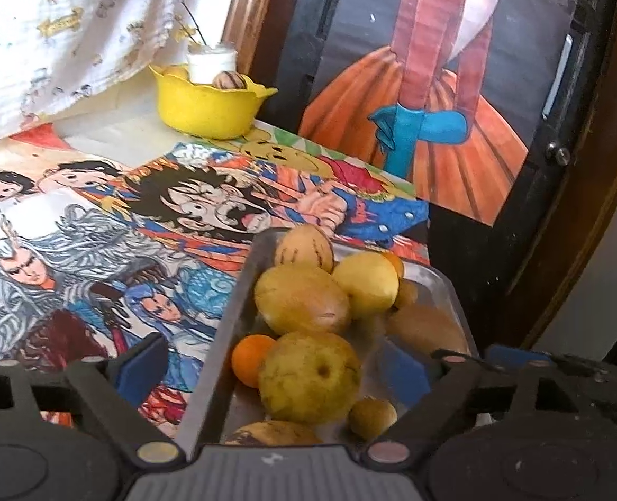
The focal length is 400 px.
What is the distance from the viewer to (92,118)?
50.7 cm

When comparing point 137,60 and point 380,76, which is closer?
point 137,60

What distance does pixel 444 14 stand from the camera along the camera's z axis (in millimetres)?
784

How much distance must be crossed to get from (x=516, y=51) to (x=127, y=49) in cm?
87.8

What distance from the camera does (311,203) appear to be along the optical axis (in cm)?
49.1

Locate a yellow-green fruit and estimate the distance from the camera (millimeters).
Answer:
(310, 376), 168 millimeters

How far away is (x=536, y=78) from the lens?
817mm

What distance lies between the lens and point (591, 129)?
0.794 meters

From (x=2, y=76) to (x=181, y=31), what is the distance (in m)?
0.377

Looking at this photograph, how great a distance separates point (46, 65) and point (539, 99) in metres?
1.049

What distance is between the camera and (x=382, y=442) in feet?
0.208

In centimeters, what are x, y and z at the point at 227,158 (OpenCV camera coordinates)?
(-11.3, -12.9, 53.1)

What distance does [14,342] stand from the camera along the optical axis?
169 mm

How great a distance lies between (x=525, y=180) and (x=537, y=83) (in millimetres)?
263

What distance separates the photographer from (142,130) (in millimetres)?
560

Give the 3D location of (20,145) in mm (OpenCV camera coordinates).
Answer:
(-348, -128, 370)

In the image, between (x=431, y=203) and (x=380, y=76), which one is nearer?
(x=380, y=76)

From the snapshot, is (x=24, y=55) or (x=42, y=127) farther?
(x=42, y=127)
